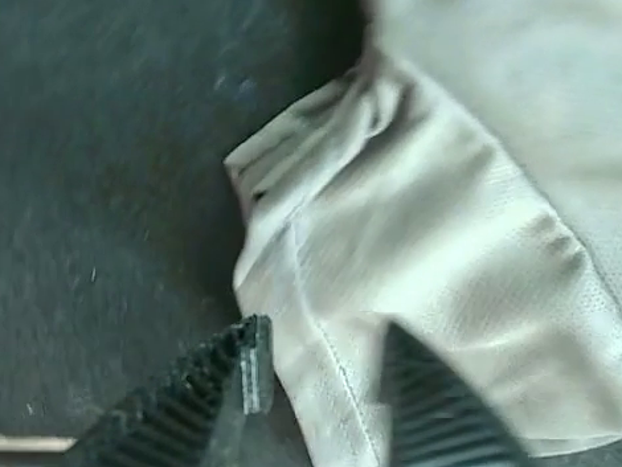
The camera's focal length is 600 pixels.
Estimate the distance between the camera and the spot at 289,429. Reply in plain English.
The spot at 289,429 is at a depth of 0.185 meters.
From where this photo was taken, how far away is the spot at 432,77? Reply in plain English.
The spot at 432,77 is at a depth of 0.145 meters.
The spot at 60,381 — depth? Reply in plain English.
The camera sees the spot at 60,381 at a depth of 0.177 meters.
